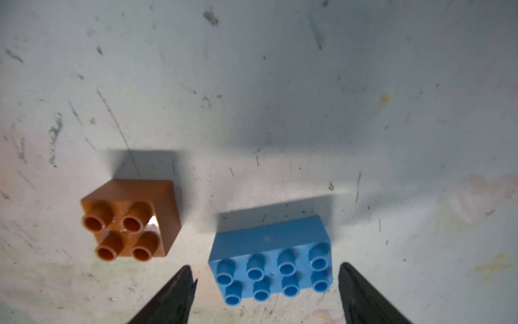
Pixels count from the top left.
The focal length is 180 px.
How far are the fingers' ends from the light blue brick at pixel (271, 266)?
roughly 0.5 centimetres

